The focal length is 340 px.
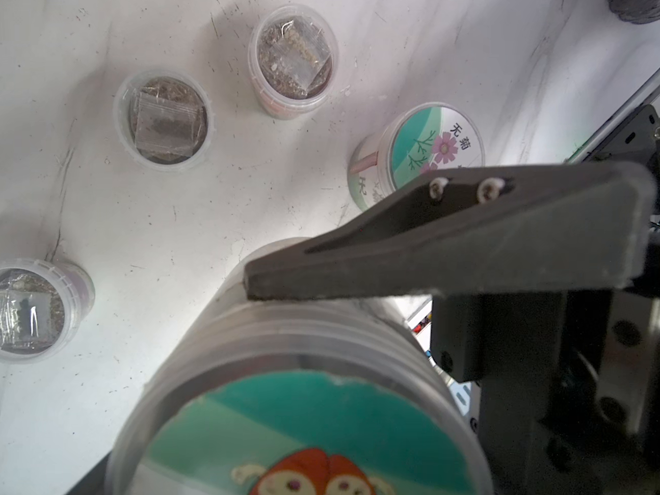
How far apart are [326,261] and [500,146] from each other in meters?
0.38

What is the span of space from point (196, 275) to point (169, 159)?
10.8 cm

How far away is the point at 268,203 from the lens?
1.060 ft

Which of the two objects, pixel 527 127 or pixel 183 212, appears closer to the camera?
pixel 183 212

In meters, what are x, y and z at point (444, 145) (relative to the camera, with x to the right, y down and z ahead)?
(0.085, -0.072, 0.273)

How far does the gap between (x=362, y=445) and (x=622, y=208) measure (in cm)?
6.5

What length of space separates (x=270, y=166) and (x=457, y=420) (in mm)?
285

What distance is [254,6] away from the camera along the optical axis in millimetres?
308

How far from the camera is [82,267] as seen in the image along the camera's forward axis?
0.919 feet

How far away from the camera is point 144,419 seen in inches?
2.54

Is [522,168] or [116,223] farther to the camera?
[116,223]

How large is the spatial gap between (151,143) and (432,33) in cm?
29.0

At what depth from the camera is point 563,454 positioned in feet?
0.32

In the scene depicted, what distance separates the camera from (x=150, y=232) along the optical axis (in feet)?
0.96

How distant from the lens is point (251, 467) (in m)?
0.07

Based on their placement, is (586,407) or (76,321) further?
(76,321)

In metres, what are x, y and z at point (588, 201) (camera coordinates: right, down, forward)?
(0.049, -0.008, 0.071)

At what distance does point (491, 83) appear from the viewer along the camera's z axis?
15.05 inches

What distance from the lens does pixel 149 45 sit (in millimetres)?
285

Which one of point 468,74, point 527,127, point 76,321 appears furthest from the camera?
point 527,127

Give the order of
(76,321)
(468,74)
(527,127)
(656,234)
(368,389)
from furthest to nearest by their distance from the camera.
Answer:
(527,127) > (468,74) > (76,321) > (656,234) > (368,389)

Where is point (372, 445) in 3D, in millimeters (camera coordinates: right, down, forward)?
(8, 36, 67)

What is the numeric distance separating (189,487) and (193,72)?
31.1cm
